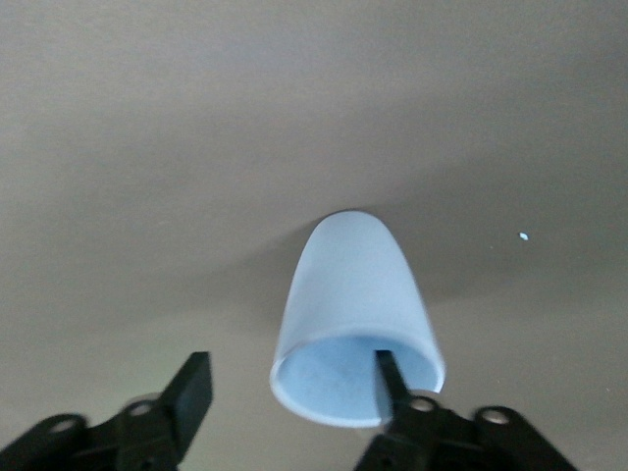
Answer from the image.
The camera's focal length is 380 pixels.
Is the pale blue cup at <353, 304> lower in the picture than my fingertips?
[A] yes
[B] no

B

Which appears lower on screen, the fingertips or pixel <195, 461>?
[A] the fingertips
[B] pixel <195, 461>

B

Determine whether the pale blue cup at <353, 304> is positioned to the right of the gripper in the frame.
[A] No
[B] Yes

B

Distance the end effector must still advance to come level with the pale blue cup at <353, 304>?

1.0 cm.

